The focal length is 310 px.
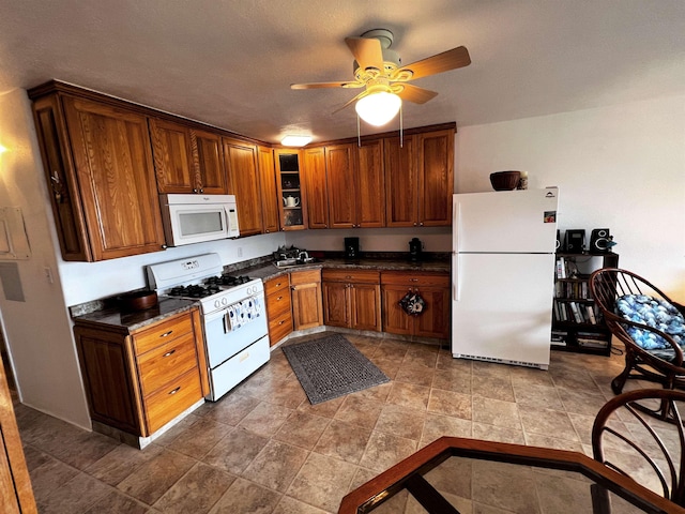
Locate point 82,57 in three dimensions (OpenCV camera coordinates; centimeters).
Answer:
(-136, -105, 162)

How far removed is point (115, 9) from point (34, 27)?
0.43 m

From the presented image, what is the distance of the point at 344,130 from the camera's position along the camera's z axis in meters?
3.33

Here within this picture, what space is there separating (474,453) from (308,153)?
3.59m

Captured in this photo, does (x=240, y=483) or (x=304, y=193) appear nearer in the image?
(x=240, y=483)

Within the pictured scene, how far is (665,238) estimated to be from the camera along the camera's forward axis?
2.99 m

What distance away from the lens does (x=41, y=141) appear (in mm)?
2029

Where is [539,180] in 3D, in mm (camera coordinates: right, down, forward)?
(2114, -819, 3297)

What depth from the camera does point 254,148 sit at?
3535 mm

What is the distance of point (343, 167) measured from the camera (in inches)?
150

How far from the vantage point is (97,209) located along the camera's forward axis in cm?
209

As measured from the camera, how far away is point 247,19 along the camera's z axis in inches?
53.9

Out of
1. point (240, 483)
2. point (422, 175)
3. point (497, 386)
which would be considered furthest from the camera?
point (422, 175)

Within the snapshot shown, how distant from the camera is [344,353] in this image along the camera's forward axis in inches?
133

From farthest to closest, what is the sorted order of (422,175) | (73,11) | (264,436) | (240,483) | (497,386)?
(422,175) > (497,386) > (264,436) > (240,483) > (73,11)

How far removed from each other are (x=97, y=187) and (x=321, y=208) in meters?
2.37

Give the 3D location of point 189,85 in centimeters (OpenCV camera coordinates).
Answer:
(-100, -113, 203)

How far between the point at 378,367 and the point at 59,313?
2.64 metres

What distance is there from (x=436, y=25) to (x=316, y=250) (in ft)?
10.8

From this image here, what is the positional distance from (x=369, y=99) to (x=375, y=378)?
2.35 meters

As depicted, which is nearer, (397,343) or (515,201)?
(515,201)

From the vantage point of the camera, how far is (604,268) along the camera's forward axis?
2936 millimetres

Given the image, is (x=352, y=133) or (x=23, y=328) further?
(x=352, y=133)
